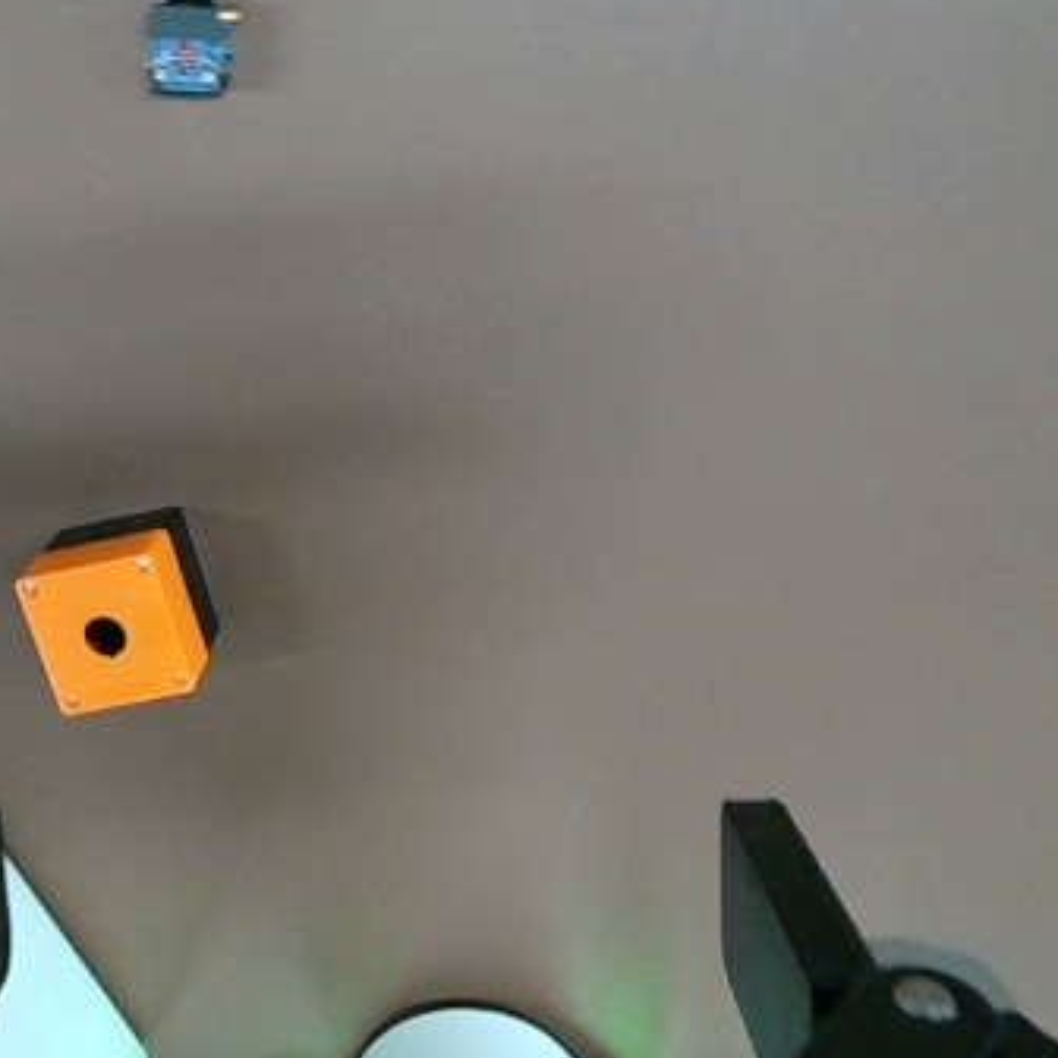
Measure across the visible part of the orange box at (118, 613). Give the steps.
Real span ≈ 8.7 cm
Opposite edges: (34, 634), (205, 592)
Apparent span = √((205 - 34)² + (634 - 592)²) = 176 px
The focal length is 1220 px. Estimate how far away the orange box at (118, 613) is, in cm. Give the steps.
Depth = focal length × real span / apparent span = 1220 × 8.7 / 176 = 60.3 cm
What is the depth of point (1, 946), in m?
0.147
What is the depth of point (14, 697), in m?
0.690
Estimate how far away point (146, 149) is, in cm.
59.9
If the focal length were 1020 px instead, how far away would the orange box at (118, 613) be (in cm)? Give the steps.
Depth = focal length × real span / apparent span = 1020 × 8.7 / 176 = 50.4 cm
